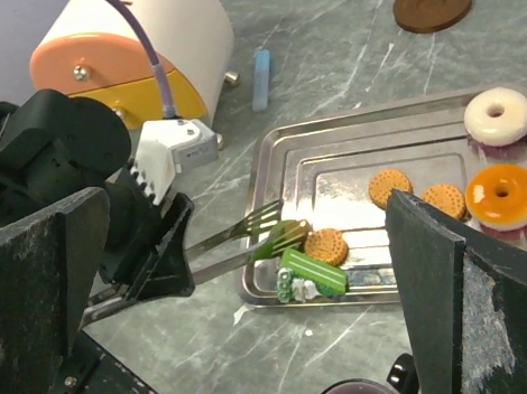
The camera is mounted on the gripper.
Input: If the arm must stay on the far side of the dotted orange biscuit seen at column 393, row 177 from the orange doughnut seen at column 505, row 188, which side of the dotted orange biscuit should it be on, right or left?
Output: left
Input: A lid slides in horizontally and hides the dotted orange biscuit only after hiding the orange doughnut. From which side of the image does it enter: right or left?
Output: right
